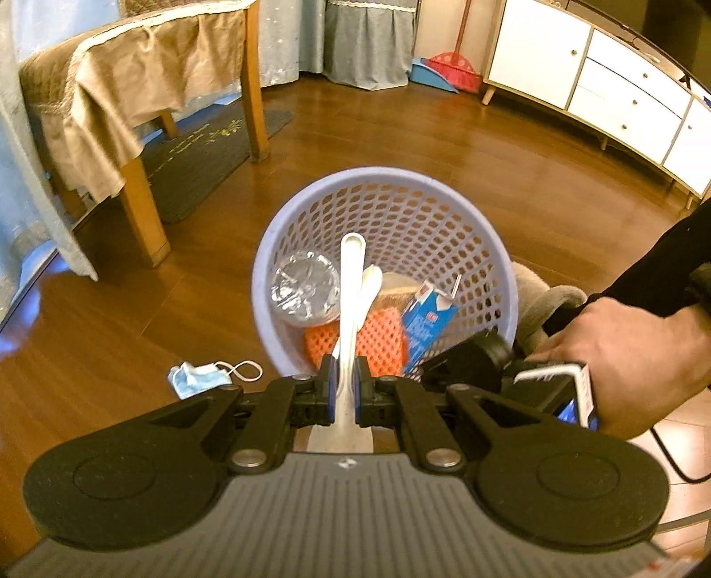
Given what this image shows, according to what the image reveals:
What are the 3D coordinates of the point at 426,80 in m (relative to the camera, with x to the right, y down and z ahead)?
(0.360, -0.925, 1.280)

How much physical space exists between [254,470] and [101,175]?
462mm

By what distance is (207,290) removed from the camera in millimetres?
523

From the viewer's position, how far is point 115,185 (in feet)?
1.014

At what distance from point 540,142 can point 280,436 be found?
4.537 feet

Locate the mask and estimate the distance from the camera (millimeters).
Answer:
[195, 379], 389 millimeters

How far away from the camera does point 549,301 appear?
0.408m

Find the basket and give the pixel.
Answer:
(284, 249)

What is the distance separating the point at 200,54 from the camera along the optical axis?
397 millimetres

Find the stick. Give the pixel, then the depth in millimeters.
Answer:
[352, 284], 172 millimeters

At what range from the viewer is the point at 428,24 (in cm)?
116.7

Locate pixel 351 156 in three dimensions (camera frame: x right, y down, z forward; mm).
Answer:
(10, -326, 814)

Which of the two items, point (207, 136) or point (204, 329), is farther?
point (207, 136)

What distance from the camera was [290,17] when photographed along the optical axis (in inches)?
36.67

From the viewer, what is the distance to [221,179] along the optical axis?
717mm

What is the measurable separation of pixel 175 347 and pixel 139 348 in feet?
0.215

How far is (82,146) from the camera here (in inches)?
11.74

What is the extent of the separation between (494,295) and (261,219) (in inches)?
18.78

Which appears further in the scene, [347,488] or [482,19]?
[482,19]

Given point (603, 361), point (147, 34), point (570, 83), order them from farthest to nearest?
point (570, 83) → point (147, 34) → point (603, 361)
